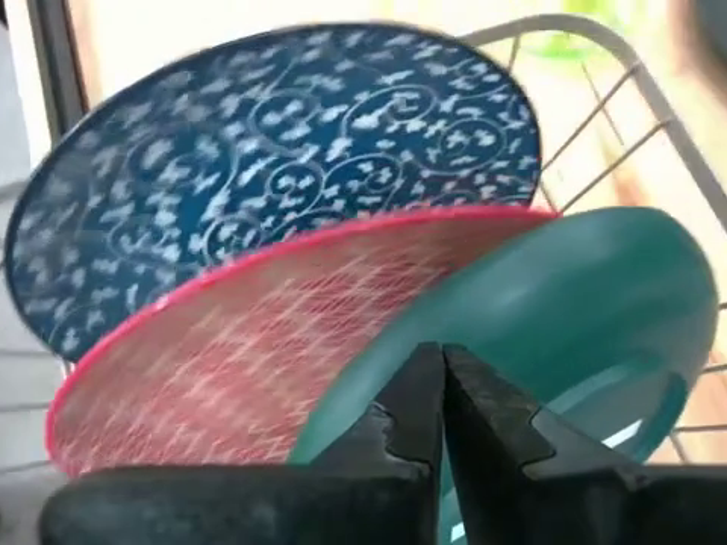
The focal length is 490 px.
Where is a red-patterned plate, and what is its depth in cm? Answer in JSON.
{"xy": [197, 386], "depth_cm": 14.1}
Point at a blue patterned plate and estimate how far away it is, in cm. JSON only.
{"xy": [318, 126], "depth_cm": 16.5}
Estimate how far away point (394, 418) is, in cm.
6.9
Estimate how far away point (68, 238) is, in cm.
15.4
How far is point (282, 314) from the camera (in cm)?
12.7
